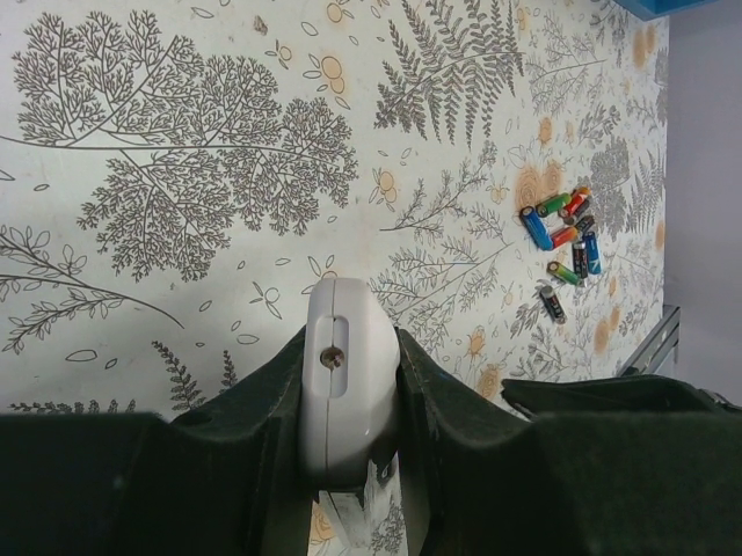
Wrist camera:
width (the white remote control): 2.1 centimetres
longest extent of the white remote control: 4.6 centimetres
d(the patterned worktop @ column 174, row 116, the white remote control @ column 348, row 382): 12.0 centimetres
